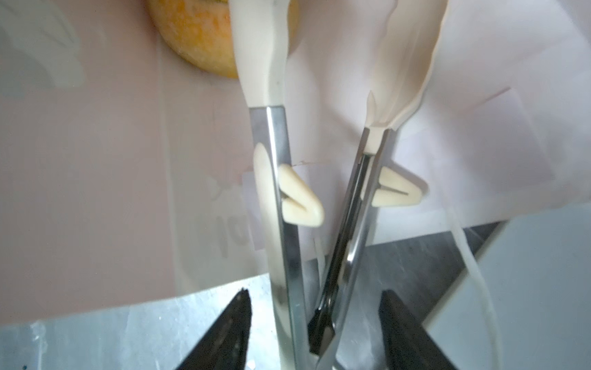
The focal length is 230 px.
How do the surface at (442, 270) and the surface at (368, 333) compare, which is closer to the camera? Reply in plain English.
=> Looking at the surface at (442, 270) and the surface at (368, 333), the camera sits closer to the surface at (368, 333).
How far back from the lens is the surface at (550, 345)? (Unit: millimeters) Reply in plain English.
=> Judging by eye, the surface at (550, 345) is 120 millimeters from the camera.
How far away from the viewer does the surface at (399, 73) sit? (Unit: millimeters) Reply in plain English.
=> Along the camera's viewing axis, the surface at (399, 73) is 130 millimeters out.
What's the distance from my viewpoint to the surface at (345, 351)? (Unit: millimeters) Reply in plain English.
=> The camera's distance to the surface at (345, 351) comes out to 137 millimeters.
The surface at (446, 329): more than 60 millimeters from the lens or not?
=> yep
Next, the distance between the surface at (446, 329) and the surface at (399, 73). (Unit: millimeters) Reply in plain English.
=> The straight-line distance between the surface at (446, 329) and the surface at (399, 73) is 140 millimeters.
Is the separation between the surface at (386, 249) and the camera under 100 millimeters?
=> nope
